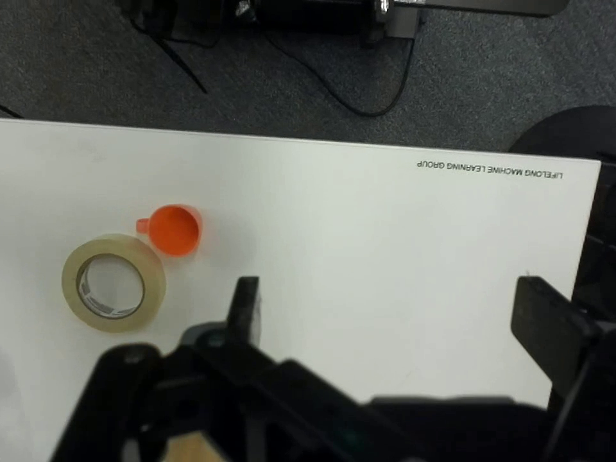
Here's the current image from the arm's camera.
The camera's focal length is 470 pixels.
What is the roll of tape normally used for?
It is normally used for sticking, sealing or masking things.
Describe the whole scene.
A white tabletop is seen from above, with a small orange cup and a roll of tape on its left side. Black gripper parts show along the bottom and right of the view. Beyond the table's edge there is dark carpet with some black cables and equipment.
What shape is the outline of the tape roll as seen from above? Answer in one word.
Circular
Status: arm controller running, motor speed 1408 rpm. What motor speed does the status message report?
1408 rpm
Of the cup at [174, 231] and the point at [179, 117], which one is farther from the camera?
the point at [179, 117]
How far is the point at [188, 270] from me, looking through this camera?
557 millimetres
